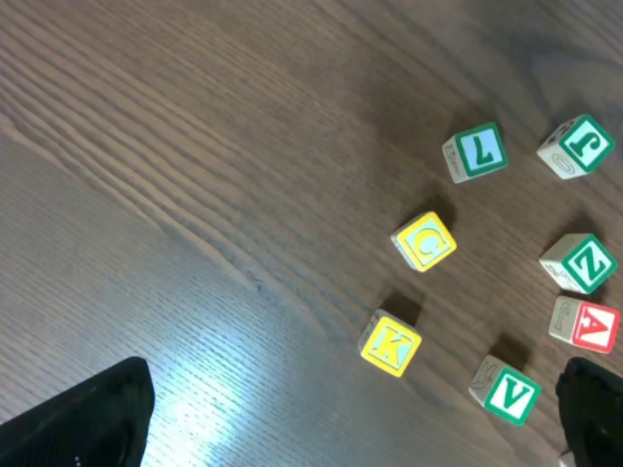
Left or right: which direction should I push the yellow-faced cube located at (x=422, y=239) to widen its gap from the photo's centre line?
Right
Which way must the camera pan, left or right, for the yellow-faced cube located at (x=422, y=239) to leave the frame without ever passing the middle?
Left
